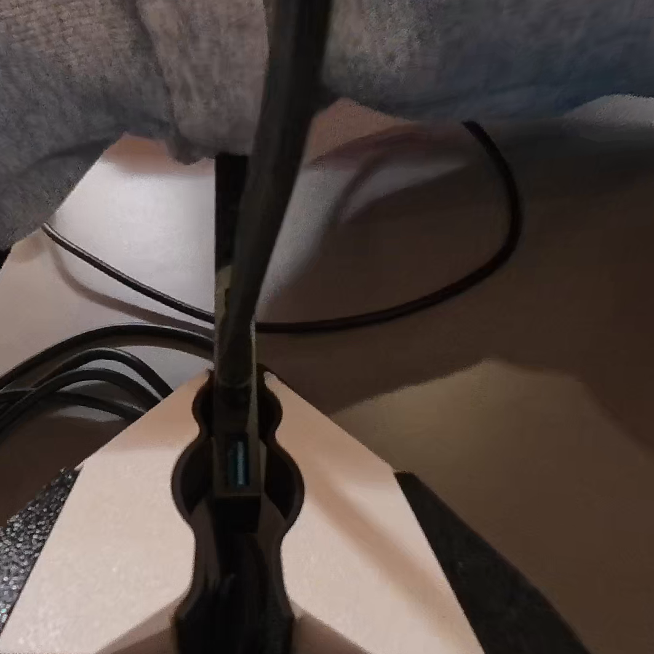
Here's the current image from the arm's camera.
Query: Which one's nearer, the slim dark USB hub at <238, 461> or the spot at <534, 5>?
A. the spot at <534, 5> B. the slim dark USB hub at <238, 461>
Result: B. the slim dark USB hub at <238, 461>
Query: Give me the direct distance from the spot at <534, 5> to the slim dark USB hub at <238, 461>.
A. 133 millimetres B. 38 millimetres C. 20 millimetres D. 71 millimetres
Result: A. 133 millimetres
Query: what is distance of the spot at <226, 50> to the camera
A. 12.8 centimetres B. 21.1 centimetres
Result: A. 12.8 centimetres
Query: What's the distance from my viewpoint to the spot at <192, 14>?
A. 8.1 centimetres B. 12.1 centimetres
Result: B. 12.1 centimetres
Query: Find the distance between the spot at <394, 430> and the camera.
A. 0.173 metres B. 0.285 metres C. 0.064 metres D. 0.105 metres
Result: A. 0.173 metres
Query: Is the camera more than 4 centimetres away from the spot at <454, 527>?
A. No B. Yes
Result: B. Yes
